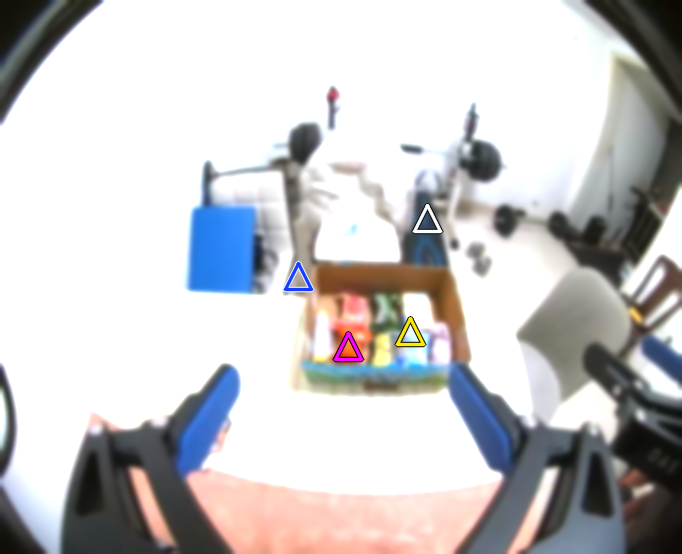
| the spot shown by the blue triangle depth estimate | 1431 millimeters |
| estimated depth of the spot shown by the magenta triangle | 510 millimeters |
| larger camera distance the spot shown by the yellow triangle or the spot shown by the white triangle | the spot shown by the white triangle |
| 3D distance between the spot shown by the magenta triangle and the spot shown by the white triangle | 1420 millimeters |
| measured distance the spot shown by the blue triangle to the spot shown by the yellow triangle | 969 millimeters |
